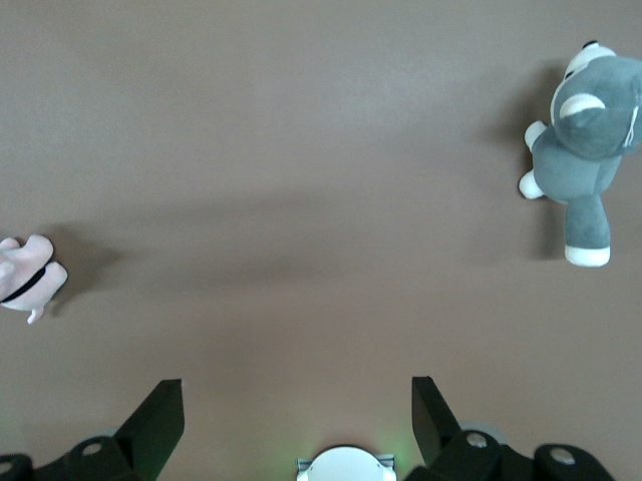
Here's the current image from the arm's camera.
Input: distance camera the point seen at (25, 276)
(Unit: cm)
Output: 57.8 cm
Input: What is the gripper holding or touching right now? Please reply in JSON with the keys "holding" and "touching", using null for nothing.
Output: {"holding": null, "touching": null}
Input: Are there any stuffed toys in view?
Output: Yes, there are.
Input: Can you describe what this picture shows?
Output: A grey and white plush toy and a partly visible pale pink toy lie on a plain greyish-beige surface, with black gripper fingers and a rounded white part at the bottom edge.
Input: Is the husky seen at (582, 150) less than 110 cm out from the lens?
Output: yes
